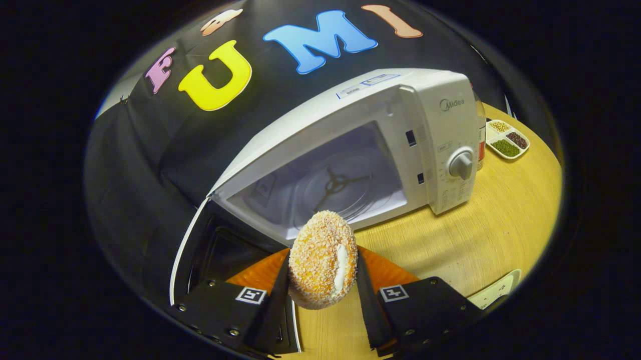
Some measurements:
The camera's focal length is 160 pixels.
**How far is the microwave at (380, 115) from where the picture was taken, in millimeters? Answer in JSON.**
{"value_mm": 150}

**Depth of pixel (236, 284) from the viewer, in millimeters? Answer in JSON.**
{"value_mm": 71}

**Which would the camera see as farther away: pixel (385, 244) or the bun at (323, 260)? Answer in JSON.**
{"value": "pixel (385, 244)"}

